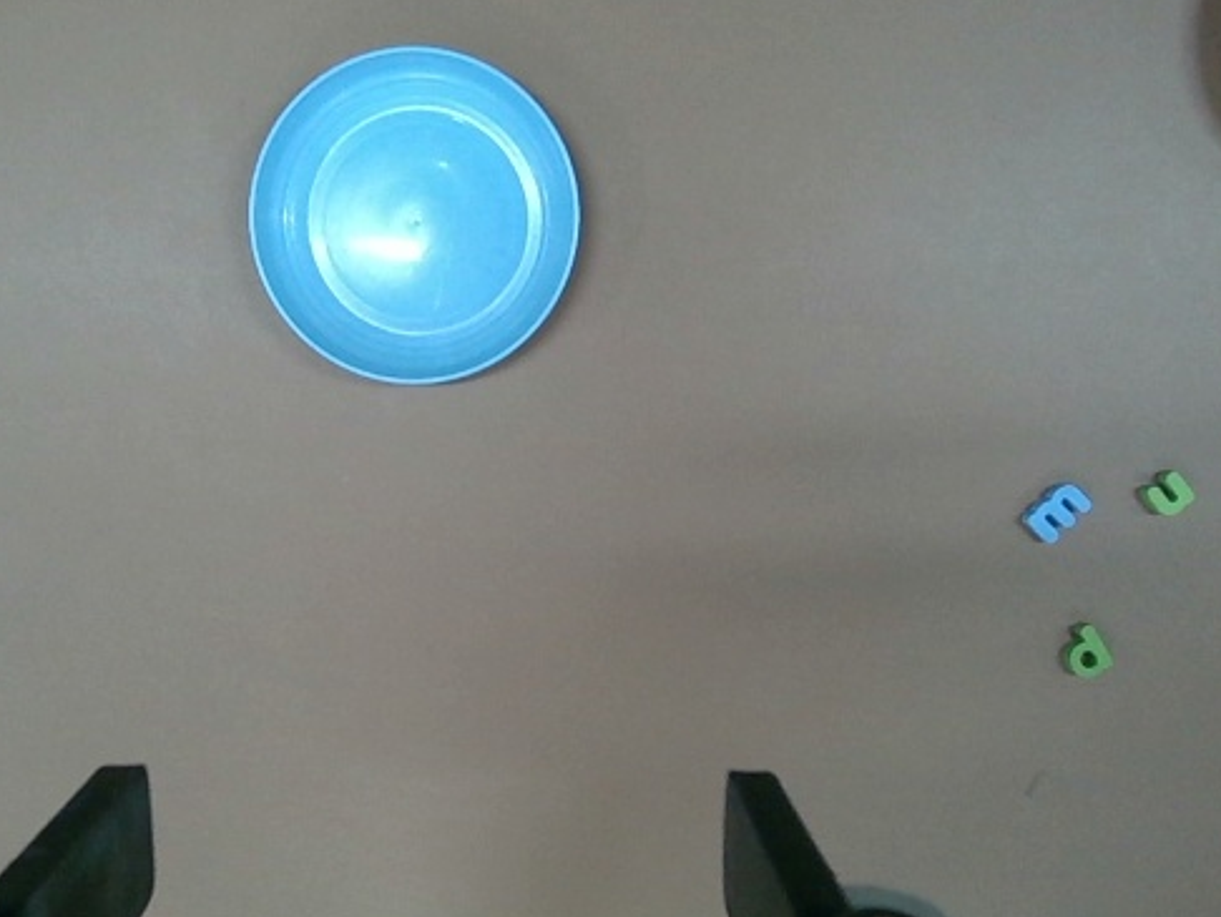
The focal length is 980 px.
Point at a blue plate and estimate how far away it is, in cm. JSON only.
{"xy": [415, 194], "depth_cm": 60.3}
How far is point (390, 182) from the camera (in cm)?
60.3
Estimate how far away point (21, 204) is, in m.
0.61
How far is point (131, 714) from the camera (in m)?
0.66
